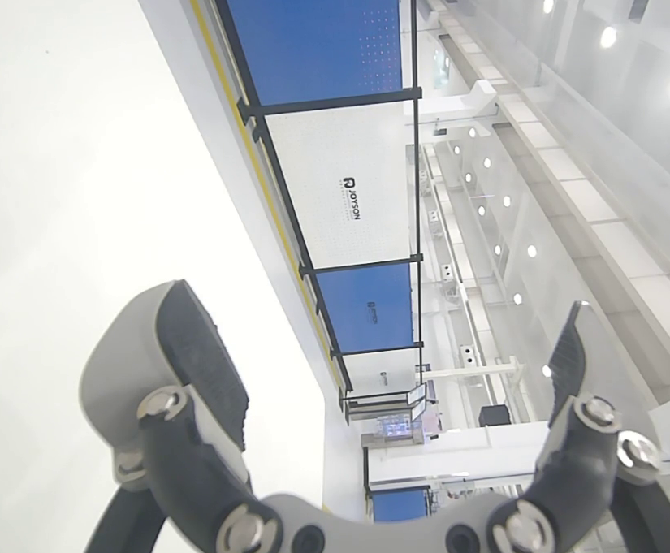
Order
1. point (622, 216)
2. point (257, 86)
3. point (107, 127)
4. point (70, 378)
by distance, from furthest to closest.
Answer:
point (622, 216), point (257, 86), point (107, 127), point (70, 378)

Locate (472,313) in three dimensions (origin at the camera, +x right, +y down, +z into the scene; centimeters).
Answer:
(228.1, 61.0, 583.6)

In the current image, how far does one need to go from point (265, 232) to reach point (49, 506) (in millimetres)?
2412

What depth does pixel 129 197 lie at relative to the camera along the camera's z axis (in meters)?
0.346

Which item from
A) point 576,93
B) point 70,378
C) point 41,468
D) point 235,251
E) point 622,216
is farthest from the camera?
point 576,93

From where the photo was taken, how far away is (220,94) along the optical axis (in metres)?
2.081

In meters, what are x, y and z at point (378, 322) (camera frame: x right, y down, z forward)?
(0.398, 0.424, 3.299)

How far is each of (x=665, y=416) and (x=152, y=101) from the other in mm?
4103

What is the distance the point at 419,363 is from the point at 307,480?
117.64 inches

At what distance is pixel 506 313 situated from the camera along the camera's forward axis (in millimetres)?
5680

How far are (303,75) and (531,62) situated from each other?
4.851 metres

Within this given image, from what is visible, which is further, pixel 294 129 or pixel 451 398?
pixel 451 398

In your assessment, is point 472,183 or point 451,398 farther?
point 472,183

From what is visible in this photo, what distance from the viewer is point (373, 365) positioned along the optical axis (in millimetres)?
3694

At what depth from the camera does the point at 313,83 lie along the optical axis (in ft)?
7.247

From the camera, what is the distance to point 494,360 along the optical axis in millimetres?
5501

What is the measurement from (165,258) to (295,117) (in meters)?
2.129

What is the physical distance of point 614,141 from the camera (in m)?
3.892

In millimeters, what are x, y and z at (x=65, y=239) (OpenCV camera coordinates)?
(-182, -25, 275)

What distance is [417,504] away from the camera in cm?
347.2

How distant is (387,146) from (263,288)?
1.892m

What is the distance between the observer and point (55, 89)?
0.281 m

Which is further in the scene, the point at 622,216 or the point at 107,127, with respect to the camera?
the point at 622,216
